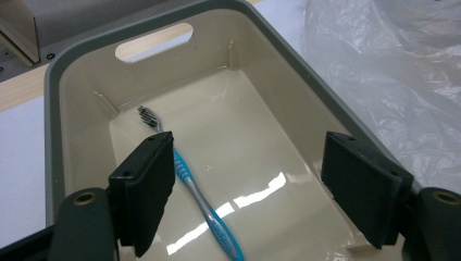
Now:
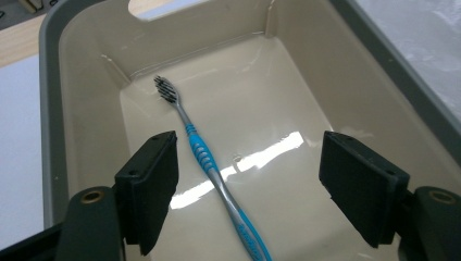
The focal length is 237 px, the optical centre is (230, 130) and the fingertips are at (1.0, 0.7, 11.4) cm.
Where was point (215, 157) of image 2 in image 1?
[191, 168]
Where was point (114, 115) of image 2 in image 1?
[104, 141]
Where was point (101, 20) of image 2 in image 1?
[93, 64]
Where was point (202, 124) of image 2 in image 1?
[180, 143]
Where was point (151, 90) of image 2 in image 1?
[136, 119]
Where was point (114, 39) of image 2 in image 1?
[104, 79]
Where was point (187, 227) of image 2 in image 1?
[169, 232]
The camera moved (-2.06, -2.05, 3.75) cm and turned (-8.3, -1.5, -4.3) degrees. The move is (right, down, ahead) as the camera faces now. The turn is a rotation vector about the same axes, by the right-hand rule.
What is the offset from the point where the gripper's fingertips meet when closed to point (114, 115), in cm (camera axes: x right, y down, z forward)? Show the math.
Match in image 1: (104, 141)
Lens distortion: small
Corrected for the turn = (104, 141) rotated by (8.3, 1.5, 4.3) degrees = (112, 97)
Shift in y = 97 - 115 = -18 px
Pixels from centre = 97 - 130 = -33 px
Depth = (focal length × move down - pixels from centre × move ahead) / shift = (237 × (-2.05) - (-33) × 3.75) / (-18) = (-485.85 - (-123.75)) / (-18) = -362.1 / (-18) = 20.1 cm
Right of the camera = (x - centre x) × depth / focal length = (114 - 230) × 20.1 / 237 = -9.8 cm
Down from the camera = (y - centre y) × depth / focal length = (115 - 130) × 20.1 / 237 = -1.3 cm
From the fingertips = (right, down, depth) - fingertips = (-9.8, -1.3, 20.1) - (1.0, 0.7, 11.4) = (-10.8, -2.0, 8.7) cm
Between the fingers? no
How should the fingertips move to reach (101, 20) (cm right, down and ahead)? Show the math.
Match in image 1: (93, 64)
Lens distortion: small
Corrected for the turn = (93, 64) rotated by (8.3, 1.5, 4.3) degrees = (101, 16)
Shift in y = 16 - 20 = -4 px, too small to triangulate
Depth by eye ≈ 18.5 cm
Right of the camera ≈ -10.2 cm
Down from the camera ≈ -8.7 cm
From the fingertips = (right, down, depth) - fingertips = (-10.2, -8.7, 18.5) - (1.0, 0.7, 11.4) = (-11.2, -9.4, 7.1) cm
Between the fingers? no
